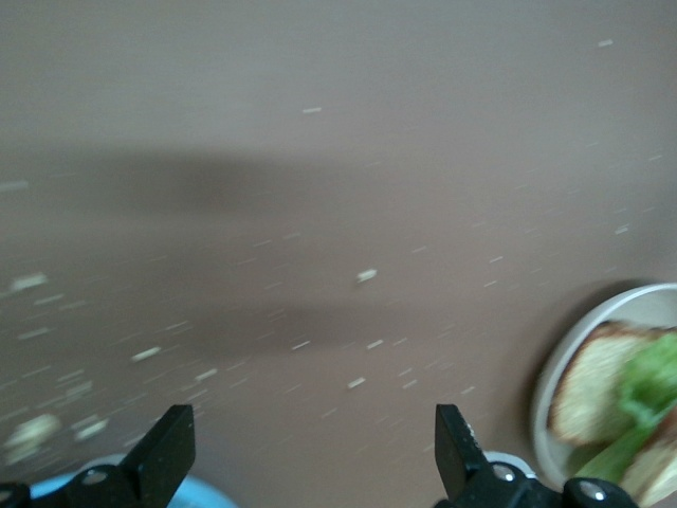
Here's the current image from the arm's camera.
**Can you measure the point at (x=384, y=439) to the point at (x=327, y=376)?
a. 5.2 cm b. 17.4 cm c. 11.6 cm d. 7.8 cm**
d

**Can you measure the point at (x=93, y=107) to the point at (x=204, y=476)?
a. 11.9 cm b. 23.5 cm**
b

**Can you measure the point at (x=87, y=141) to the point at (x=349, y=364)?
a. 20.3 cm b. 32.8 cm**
a

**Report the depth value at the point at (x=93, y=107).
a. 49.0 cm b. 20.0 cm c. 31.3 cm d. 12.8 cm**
b

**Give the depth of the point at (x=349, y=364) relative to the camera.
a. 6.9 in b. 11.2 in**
b

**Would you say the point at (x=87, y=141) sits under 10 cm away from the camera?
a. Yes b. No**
b

